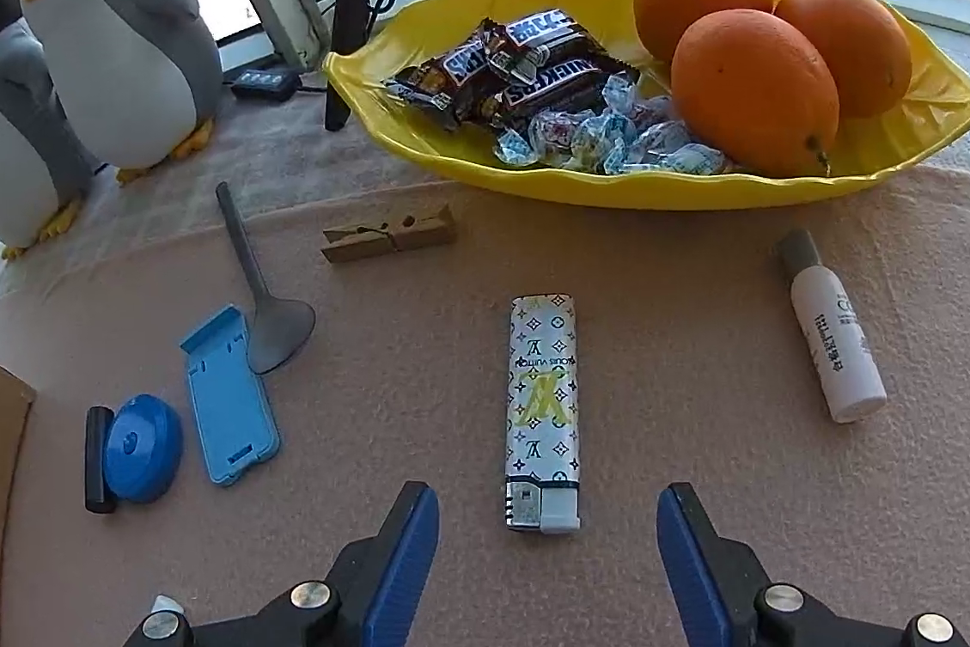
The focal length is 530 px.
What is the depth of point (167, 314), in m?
0.233
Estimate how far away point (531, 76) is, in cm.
22.3
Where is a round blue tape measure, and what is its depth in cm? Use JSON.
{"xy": [144, 444], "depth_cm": 18.3}
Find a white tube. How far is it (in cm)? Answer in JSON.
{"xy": [836, 339], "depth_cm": 15.8}
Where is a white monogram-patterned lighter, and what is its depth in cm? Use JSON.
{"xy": [540, 410], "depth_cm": 17.1}
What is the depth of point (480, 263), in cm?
21.3
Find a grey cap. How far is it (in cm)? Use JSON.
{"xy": [798, 251], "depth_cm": 18.1}
